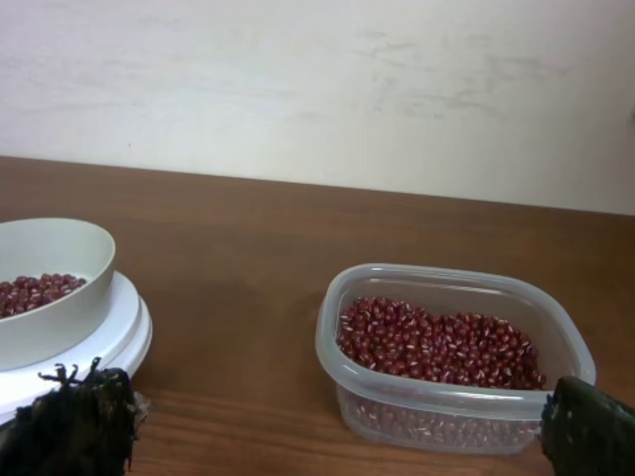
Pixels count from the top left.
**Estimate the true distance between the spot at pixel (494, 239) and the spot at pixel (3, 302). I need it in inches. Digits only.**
18.8

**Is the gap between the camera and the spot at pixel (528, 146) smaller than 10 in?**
No

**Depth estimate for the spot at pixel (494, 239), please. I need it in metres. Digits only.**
0.511

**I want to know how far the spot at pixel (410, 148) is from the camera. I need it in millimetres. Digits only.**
588

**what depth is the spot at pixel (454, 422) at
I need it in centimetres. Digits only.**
23.5

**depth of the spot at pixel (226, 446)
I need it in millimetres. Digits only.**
268

